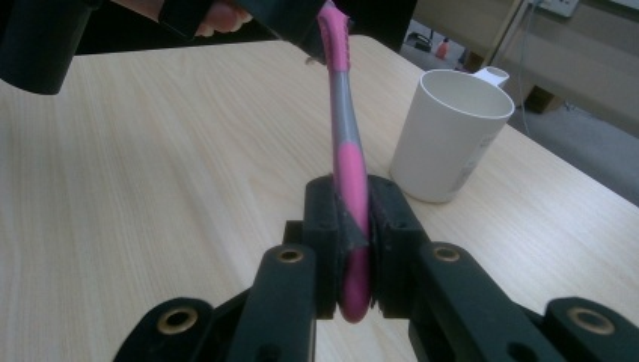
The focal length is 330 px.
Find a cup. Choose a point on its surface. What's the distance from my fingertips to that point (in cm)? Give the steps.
Where the fingertips would meet: pixel (344, 200), depth ≈ 11.2 cm
Cup: pixel (469, 127), depth ≈ 23.8 cm
Ahead = object depth − fingertip depth = 23.8 − 11.2 = 12.6 cm
Right of the fingertips ≈ 10.1 cm
Down from the fingertips ≈ -4.5 cm
Straight-line distance = √(ahead² + right² + down²) = √(12.6² + 10.1² + (-4.5)²) = 16.8 cm
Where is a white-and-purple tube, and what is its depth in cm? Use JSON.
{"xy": [348, 177], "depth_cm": 8.2}
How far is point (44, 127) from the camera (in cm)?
29.5
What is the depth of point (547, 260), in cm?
27.3
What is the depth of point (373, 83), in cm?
46.1
